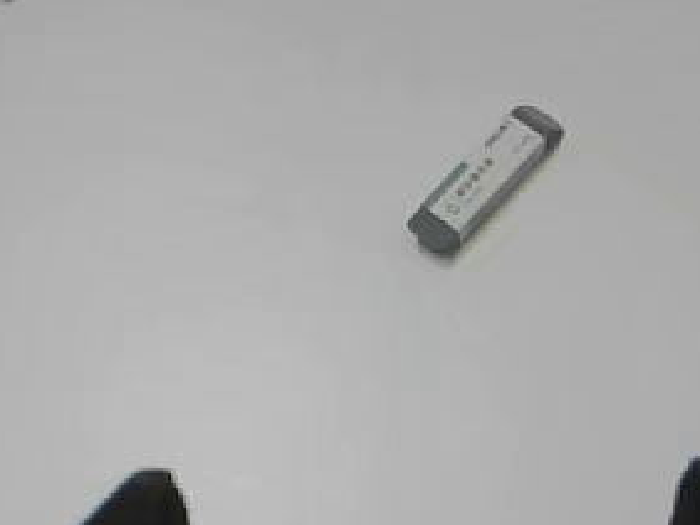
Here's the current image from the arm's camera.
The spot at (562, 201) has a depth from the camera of 15.1 inches.
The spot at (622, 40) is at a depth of 16.2 inches.
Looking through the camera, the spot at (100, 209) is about 15.9 inches away.
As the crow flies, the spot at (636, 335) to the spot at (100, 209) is 7.0 inches.
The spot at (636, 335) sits 14.1 inches from the camera.
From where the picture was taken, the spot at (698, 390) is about 13.7 inches away.
